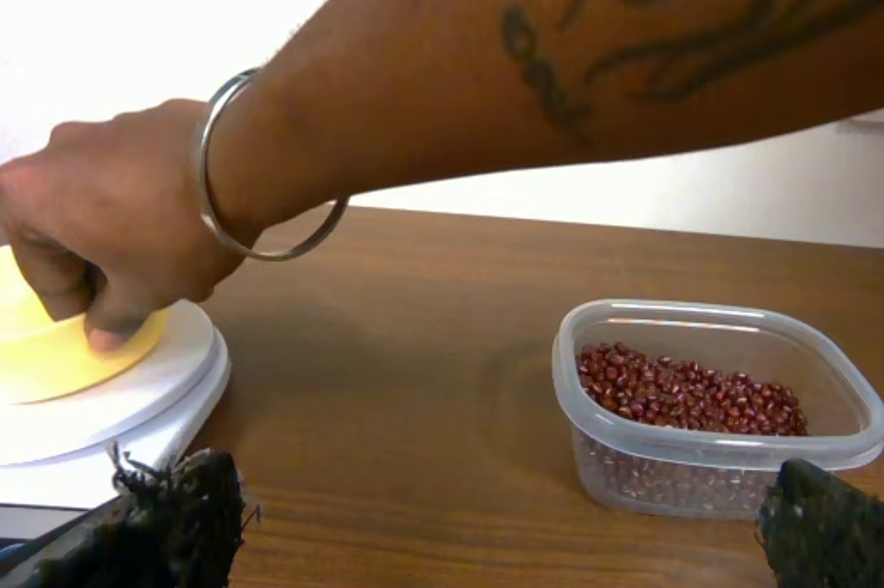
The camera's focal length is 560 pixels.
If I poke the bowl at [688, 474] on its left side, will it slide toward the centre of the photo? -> no
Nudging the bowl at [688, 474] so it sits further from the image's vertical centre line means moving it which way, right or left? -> right
